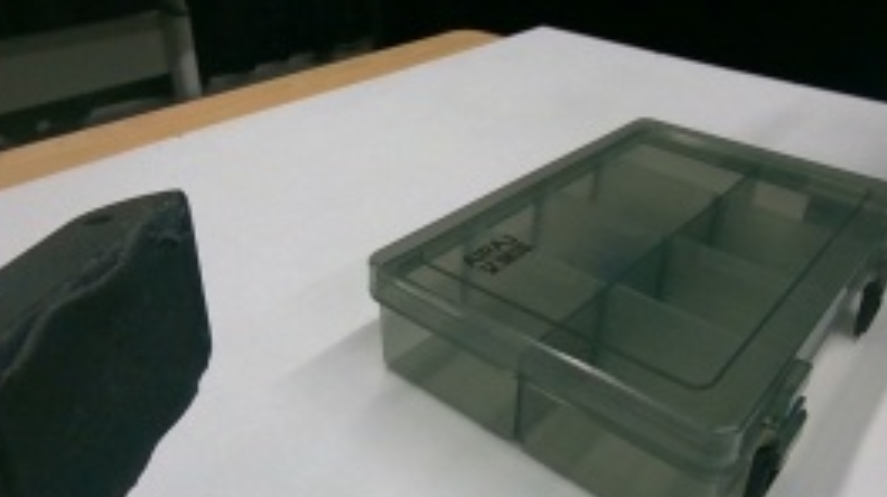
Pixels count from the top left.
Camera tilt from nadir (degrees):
60 degrees
